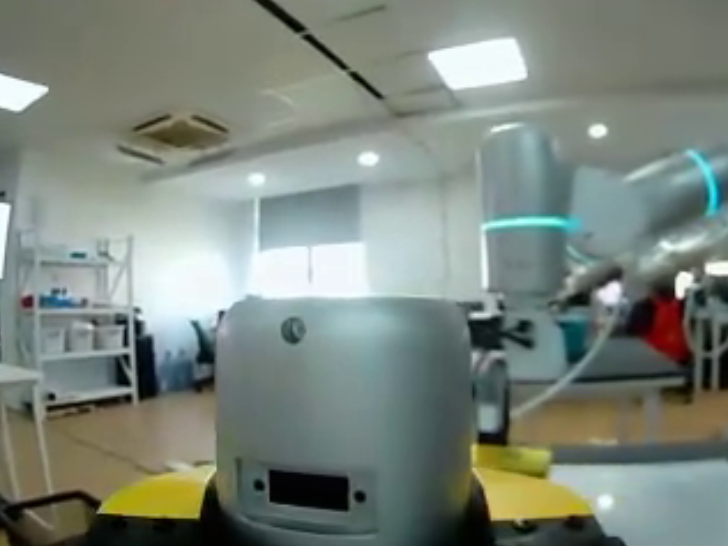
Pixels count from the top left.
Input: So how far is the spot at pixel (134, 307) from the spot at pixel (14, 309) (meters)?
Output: 1.391 m
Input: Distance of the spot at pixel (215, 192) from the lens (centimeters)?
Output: 595.0 cm
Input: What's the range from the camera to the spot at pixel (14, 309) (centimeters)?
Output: 386.6 cm
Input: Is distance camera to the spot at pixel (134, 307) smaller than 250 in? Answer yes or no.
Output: yes
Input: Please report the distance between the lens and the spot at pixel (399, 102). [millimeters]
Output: 3895 mm
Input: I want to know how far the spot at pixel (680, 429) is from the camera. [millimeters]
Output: 2746 mm
